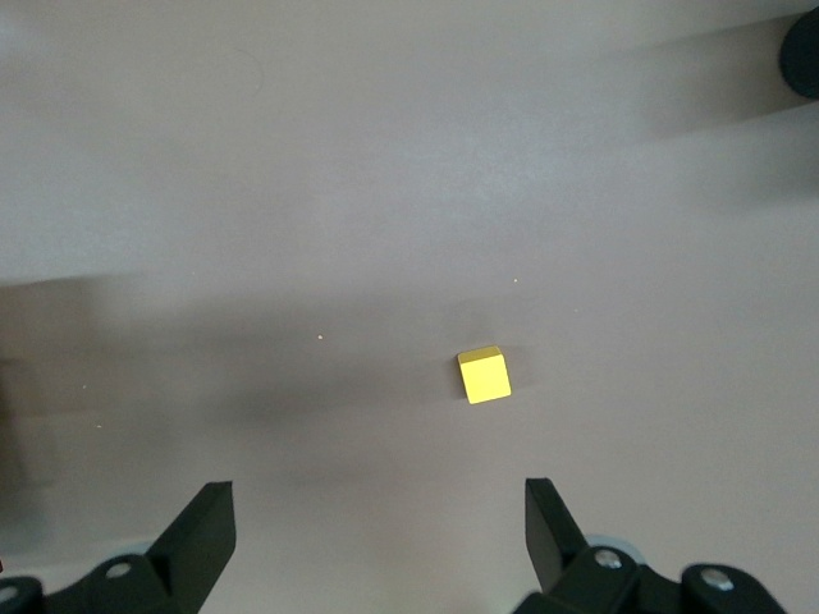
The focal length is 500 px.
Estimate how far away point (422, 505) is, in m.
0.636
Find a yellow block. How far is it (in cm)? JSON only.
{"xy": [485, 374], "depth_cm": 55.7}
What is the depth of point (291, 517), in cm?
64.5
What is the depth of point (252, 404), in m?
0.621
